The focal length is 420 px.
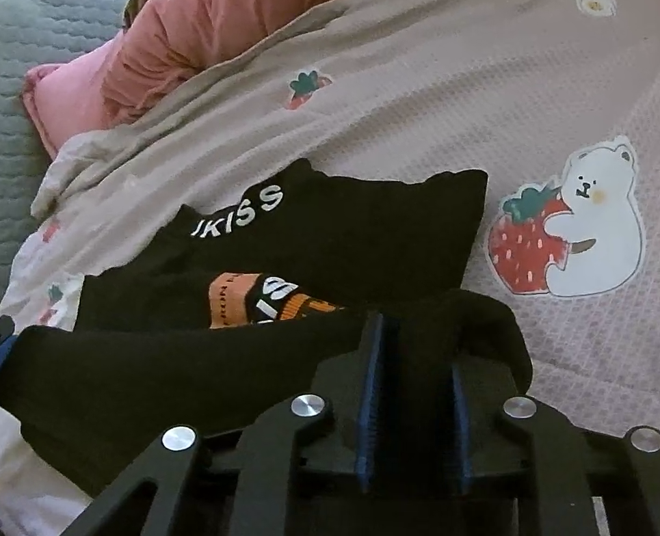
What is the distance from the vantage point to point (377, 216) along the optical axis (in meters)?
0.234

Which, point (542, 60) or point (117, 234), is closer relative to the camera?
point (542, 60)

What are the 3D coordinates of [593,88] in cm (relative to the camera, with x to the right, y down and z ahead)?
(15.7, -10.8, 20.1)

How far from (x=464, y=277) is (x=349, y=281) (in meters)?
0.059

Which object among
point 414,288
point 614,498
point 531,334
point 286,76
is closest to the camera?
point 614,498

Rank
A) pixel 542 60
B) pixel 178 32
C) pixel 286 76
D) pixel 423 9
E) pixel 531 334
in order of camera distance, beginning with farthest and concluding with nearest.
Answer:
pixel 178 32 → pixel 286 76 → pixel 423 9 → pixel 542 60 → pixel 531 334

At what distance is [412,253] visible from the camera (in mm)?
201

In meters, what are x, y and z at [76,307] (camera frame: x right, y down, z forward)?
(-0.301, 0.053, 0.428)

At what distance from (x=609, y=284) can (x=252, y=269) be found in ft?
0.681

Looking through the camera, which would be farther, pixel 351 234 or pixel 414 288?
pixel 351 234

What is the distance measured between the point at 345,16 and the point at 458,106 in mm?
233

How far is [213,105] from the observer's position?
1.640ft

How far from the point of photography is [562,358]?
0.146 metres

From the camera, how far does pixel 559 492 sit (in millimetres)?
52

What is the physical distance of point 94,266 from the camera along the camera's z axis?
0.456 metres

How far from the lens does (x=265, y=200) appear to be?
30.4cm

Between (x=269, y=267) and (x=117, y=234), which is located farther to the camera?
(x=117, y=234)

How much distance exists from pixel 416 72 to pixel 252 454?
309mm

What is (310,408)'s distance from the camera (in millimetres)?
81

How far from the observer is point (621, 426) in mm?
117

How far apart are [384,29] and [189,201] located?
0.256 m

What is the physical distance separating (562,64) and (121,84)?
1.969 ft

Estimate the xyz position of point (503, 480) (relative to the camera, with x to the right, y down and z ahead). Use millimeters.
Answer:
(28, 39, 63)
